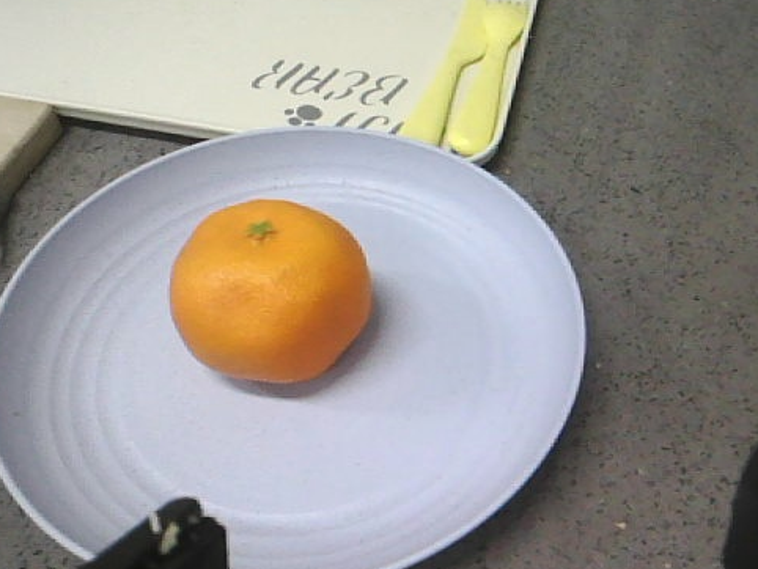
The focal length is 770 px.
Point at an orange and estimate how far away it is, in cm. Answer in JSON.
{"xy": [269, 275], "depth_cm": 27.1}
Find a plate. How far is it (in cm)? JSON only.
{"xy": [343, 475], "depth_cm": 29.0}
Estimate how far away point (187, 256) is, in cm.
28.4
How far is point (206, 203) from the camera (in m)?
0.36
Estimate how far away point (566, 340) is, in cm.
30.1
